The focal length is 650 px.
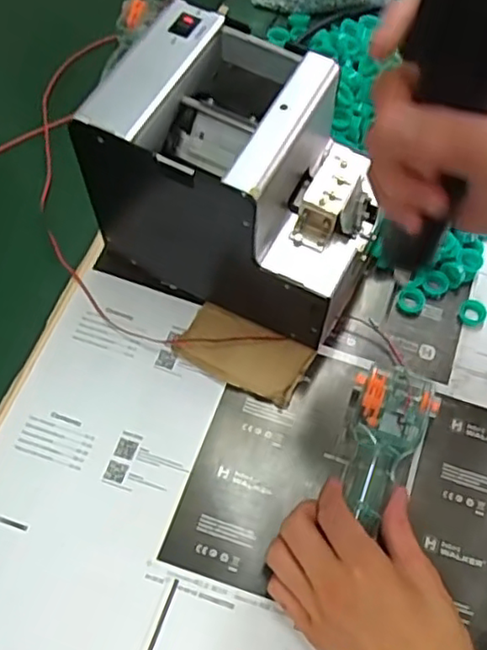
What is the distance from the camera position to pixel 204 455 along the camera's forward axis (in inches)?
17.88

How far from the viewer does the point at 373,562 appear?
363mm

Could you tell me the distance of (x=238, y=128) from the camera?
42.7cm

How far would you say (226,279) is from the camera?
51.9 cm

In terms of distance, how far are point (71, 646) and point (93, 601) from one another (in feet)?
0.093

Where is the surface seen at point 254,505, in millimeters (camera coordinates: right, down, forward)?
(8, 125, 438)

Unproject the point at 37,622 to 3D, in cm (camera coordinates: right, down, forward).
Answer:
(-12.9, 18.7, 40.2)

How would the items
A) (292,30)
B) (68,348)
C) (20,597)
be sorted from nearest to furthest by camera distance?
(20,597), (68,348), (292,30)

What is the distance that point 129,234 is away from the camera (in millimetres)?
501

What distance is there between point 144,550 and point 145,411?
0.098m

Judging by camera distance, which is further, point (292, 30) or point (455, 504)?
point (292, 30)

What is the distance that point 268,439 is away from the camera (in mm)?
461

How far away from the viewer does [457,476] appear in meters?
0.451

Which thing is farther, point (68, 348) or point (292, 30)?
point (292, 30)

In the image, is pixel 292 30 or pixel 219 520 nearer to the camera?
pixel 219 520

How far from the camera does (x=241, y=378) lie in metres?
0.479

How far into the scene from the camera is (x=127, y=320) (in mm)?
505

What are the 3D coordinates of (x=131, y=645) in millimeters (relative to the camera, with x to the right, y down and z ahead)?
(-69, 200, 394)

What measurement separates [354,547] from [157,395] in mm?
183

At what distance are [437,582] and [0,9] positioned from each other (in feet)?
3.381

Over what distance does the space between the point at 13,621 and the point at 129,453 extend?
0.127 m

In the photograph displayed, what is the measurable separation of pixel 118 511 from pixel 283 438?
12.4 cm

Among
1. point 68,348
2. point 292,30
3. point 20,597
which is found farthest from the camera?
point 292,30
